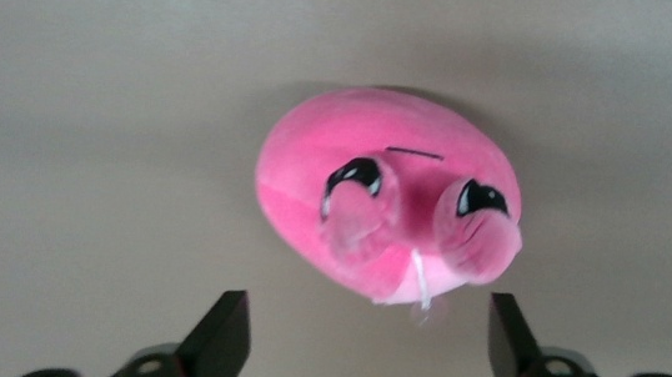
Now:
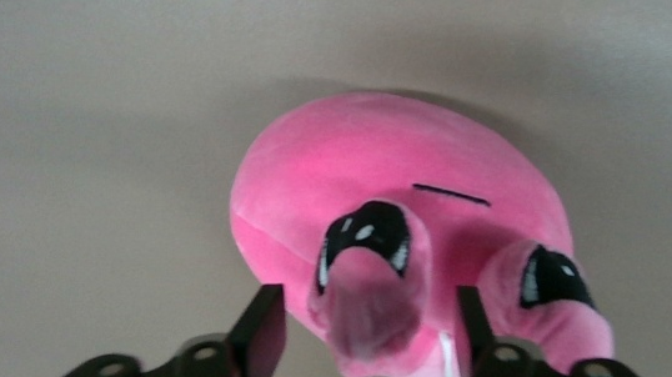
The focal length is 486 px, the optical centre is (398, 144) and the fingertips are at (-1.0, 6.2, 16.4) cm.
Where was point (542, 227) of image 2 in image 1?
[484, 174]
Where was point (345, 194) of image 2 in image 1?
[339, 157]
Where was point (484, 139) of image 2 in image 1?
[441, 115]
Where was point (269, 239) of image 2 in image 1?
[286, 197]
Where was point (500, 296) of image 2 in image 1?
[445, 213]
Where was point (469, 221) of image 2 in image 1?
[427, 170]
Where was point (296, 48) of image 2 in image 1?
[298, 58]
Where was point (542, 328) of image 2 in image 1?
[469, 229]
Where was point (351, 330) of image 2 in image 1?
[343, 232]
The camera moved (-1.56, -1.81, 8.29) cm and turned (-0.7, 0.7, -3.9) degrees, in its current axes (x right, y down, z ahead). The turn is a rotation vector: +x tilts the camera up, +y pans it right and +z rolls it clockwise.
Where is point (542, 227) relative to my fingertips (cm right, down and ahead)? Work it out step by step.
Match in image 1: (484, 174)
Lens distortion: small
Without the rotation = (484, 174) rotated by (0.7, -0.7, 3.9) degrees = (476, 174)
Shift in x = 476 - 542 = -66 px
Pixels from centre = 476 - 398 = 78 px
Depth = (focal length × move right - pixels from centre × move ahead) / shift = (486 × (-1.56) - 78 × 8.29) / (-66) = (-758.16 - 646.62) / (-66) = -1404.78 / (-66) = 21.3 cm
Right of the camera = (x - centre x) × depth / focal length = (542 - 398) × 21.3 / 486 = 6.3 cm
Down from the camera = (y - centre y) × depth / focal length = (227 - 144) × 21.3 / 486 = 3.6 cm
From the fingertips = (right, down, depth) - fingertips = (6.3, 3.6, 21.3) - (-1.0, 6.2, 16.4) = (7.3, -2.6, 4.9) cm
Would the fingertips close on that exact spot? no
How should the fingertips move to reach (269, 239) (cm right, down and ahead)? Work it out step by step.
Match in image 1: (286, 197)
Lens distortion: small
Without the rotation = (286, 197) rotated by (0.7, -0.7, 3.9) degrees = (277, 183)
Shift in y = 183 - 239 = -56 px
Pixels from centre = 183 - 144 = 39 px
Depth = (focal length × move down - pixels from centre × move ahead) / shift = (486 × (-1.81) - 39 × 8.29) / (-56) = (-879.66 - 323.31) / (-56) = -1202.97 / (-56) = 21.5 cm
Right of the camera = (x - centre x) × depth / focal length = (269 - 398) × 21.5 / 486 = -5.7 cm
Down from the camera = (y - centre y) × depth / focal length = (239 - 144) × 21.5 / 486 = 4.2 cm
From the fingertips = (right, down, depth) - fingertips = (-5.7, 4.2, 21.5) - (-1.0, 6.2, 16.4) = (-4.7, -2.0, 5.1) cm
Would the fingertips close on that exact spot? no
